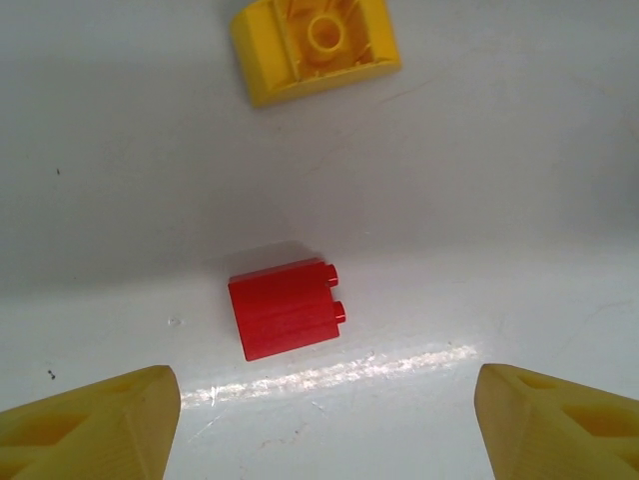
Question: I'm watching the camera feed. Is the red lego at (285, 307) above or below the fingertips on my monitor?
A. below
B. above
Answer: B.

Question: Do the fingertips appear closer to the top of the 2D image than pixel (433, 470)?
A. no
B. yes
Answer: B.

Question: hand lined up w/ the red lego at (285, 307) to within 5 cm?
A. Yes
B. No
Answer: A.

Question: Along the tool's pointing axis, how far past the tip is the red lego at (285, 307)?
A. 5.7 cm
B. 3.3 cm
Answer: A.

